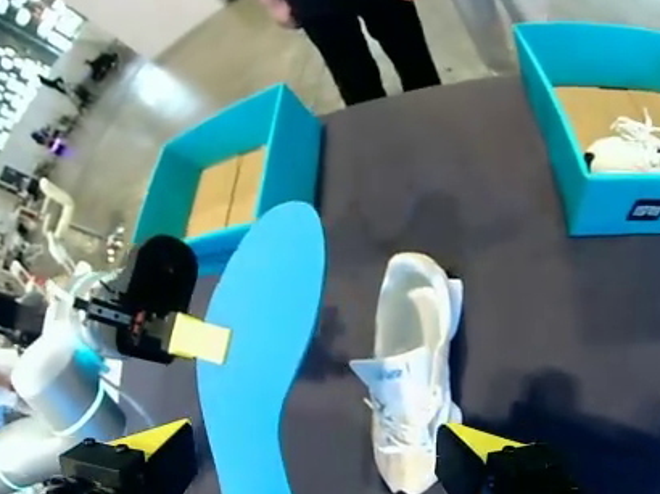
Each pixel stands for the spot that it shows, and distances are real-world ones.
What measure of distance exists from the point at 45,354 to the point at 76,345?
0.141 ft

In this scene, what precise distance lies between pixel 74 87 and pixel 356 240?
751.0 centimetres

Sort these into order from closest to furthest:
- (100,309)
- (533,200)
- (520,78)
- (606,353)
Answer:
(100,309) < (606,353) < (533,200) < (520,78)

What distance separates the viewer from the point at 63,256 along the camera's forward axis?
1839mm

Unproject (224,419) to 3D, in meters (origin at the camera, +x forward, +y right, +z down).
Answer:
(0.184, -0.066, 0.106)

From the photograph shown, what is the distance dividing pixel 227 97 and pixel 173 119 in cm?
86.5

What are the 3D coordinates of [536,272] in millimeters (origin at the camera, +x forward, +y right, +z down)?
(385, 271, 23)

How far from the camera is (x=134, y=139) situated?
11.687 feet

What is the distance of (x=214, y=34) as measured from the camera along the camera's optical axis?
372.3 cm

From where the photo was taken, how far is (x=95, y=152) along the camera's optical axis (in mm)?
4359

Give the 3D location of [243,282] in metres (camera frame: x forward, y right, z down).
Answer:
(0.214, -0.056, 0.022)

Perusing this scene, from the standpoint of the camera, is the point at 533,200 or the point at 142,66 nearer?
the point at 533,200

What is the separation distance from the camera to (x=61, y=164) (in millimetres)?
5631

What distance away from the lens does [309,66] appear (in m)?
2.25

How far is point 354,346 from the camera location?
1.537 feet

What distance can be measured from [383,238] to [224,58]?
138.89 inches

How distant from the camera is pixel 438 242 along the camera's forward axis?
47.0cm

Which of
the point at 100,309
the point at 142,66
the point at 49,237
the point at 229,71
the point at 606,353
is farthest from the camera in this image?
the point at 142,66

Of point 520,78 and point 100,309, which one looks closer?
point 100,309

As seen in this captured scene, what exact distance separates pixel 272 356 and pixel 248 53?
11.231ft

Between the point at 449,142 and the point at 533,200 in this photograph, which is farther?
the point at 449,142

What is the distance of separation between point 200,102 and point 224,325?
3.31 metres

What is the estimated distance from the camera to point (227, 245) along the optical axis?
1.707 feet
